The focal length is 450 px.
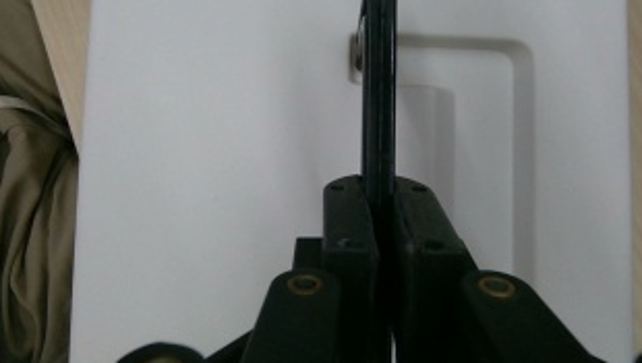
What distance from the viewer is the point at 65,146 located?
1.469 ft

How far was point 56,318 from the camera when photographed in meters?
0.39

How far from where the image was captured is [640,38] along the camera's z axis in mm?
360

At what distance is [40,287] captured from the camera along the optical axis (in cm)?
38.7

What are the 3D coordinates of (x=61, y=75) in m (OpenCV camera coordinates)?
(-0.192, -0.078, 0.334)

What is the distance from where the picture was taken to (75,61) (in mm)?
336

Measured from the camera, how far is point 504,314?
63 millimetres

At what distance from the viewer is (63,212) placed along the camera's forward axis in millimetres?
404

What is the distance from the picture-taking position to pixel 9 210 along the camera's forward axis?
39.0cm

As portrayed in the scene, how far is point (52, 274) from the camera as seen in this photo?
1.273ft

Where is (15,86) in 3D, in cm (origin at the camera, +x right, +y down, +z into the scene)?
(-28.8, -9.0, 42.6)

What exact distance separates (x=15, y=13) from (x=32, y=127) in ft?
0.36

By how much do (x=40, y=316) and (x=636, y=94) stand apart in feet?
1.74

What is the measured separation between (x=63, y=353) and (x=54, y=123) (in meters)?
0.22

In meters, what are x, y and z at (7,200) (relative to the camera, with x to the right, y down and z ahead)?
(-0.268, 0.016, 0.387)

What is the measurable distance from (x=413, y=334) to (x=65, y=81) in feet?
1.13

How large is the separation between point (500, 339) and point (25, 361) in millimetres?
477
